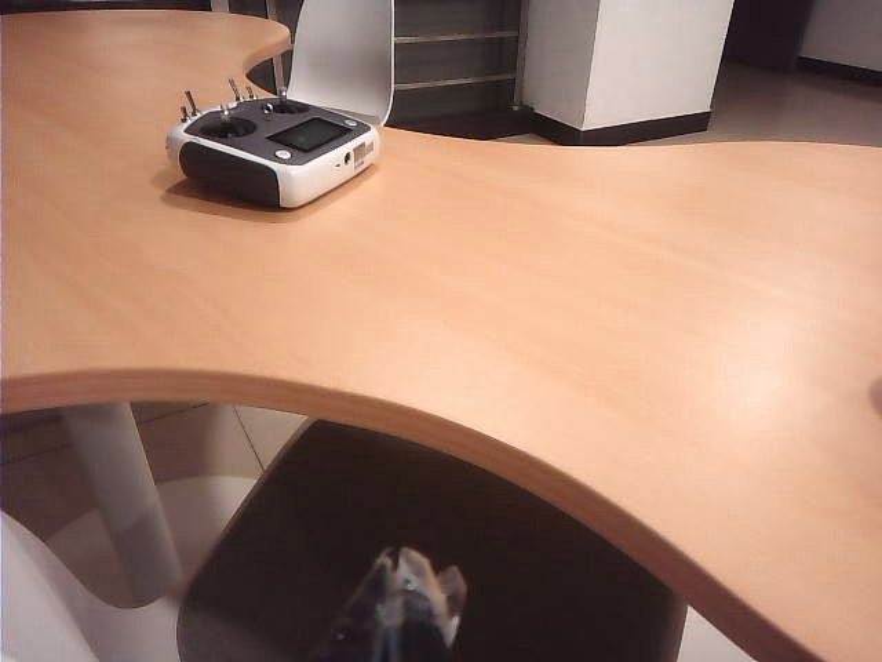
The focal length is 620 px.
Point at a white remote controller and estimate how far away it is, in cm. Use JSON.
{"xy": [273, 151], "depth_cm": 56.3}
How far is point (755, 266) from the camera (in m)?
0.49
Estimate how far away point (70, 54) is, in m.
1.15
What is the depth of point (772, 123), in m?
3.93
